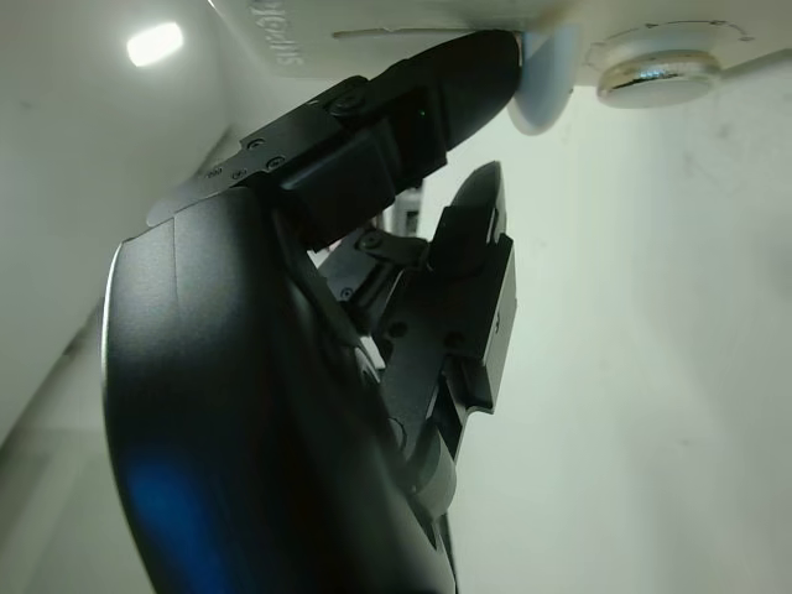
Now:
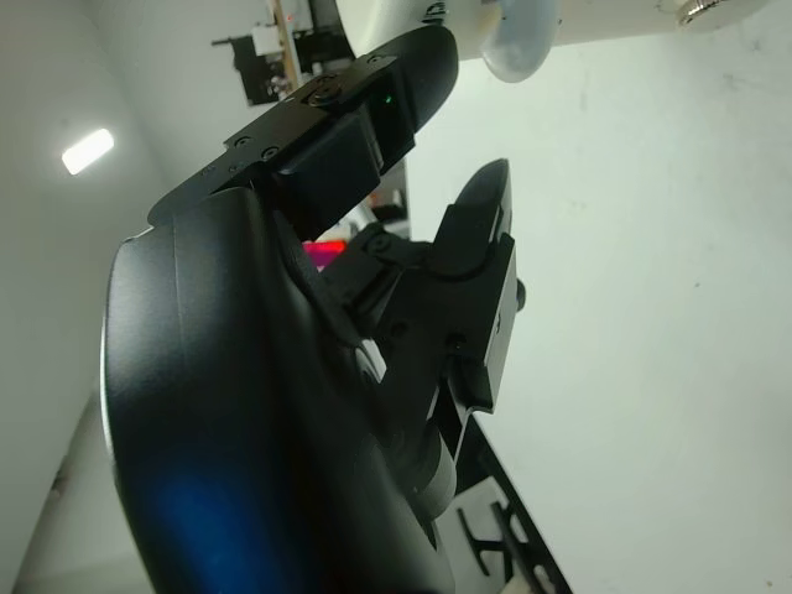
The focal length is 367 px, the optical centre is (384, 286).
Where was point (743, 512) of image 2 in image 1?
out of view
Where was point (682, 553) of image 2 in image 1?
out of view
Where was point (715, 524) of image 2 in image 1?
out of view
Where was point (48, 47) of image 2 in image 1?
out of view
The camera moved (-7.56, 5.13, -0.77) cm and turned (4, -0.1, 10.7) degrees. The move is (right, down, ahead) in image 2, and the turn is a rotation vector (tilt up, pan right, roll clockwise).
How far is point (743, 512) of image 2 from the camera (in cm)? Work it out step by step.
In image 1: out of view, so can't triangulate
Depth by eye ≈ 21.6 cm
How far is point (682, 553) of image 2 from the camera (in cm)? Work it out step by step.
In image 1: out of view, so can't triangulate
Depth by eye ≈ 27.7 cm
